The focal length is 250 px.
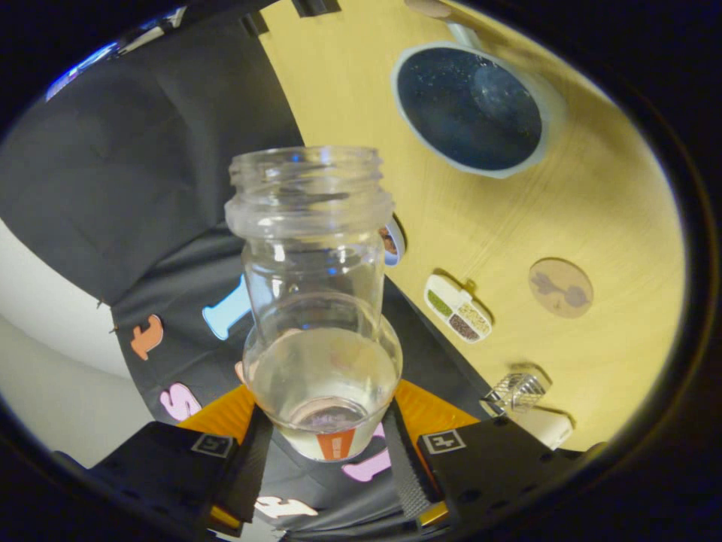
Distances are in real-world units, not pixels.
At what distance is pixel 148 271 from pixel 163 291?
0.598 feet

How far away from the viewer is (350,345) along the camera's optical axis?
0.079 metres

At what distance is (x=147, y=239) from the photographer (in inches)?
32.85

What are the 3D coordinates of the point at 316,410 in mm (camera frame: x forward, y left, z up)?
(77, 15, -60)

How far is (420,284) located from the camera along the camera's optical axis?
502 millimetres

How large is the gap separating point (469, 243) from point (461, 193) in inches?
3.10

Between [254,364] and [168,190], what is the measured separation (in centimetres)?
110.5

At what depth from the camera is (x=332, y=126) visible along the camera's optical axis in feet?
1.117

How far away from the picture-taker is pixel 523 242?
21.2 centimetres

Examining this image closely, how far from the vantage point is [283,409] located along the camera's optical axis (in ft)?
0.253

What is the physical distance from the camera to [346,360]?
7.9 centimetres

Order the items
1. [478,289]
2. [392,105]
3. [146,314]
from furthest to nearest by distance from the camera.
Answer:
[146,314]
[478,289]
[392,105]

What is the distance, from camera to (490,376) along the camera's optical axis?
17.72 inches

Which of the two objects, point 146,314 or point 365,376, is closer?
point 365,376

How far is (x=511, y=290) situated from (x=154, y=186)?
120.0 centimetres

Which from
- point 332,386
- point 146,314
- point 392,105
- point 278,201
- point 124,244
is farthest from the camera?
point 146,314

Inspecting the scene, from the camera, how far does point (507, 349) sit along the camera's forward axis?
347 mm

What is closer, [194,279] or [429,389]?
[429,389]

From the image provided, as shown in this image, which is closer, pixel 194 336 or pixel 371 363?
pixel 371 363

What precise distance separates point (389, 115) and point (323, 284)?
0.275 meters

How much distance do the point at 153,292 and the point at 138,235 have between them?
371 mm

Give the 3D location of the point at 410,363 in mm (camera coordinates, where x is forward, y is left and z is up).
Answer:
(671, -152, -307)

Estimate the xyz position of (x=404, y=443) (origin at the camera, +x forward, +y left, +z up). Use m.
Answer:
(0.069, -0.019, -0.072)
